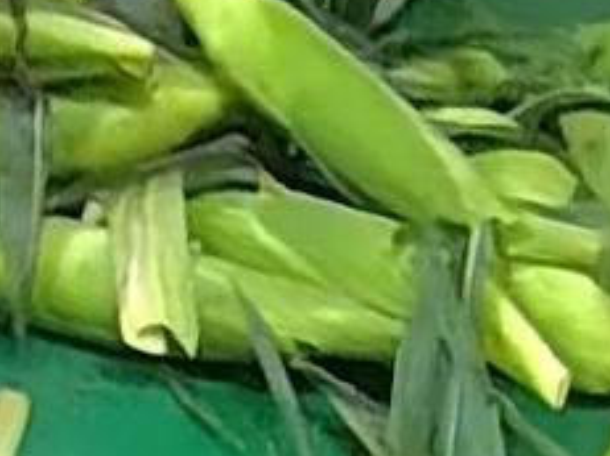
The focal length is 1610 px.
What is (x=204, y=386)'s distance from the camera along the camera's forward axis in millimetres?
808

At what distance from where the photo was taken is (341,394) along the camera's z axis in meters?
0.771

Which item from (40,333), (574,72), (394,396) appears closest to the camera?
(394,396)

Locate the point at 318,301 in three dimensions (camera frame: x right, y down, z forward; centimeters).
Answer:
(0.7, 3.6, 78.9)

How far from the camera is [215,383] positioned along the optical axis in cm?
80.6

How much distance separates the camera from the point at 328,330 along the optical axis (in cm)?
78.4

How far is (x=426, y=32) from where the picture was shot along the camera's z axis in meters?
0.971

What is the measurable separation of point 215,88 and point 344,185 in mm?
87

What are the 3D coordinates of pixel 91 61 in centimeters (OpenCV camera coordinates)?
(-10.9, -8.5, 83.4)

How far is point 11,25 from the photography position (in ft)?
2.761

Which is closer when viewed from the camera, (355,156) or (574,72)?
(355,156)

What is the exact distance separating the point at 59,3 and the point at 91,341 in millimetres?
173

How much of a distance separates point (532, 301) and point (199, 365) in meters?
0.170

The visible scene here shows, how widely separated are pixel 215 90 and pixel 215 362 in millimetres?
147

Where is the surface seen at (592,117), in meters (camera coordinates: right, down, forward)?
(0.157, -0.060, 0.870)

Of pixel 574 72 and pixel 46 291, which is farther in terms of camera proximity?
pixel 574 72

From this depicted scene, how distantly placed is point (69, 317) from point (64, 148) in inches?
3.49

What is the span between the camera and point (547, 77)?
918mm

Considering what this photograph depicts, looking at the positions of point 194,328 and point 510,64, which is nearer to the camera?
point 194,328

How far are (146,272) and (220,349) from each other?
0.172 ft

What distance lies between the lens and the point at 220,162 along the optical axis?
33.00 inches

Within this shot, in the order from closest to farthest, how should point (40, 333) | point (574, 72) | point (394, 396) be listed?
point (394, 396)
point (40, 333)
point (574, 72)

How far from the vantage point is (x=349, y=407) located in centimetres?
76.7
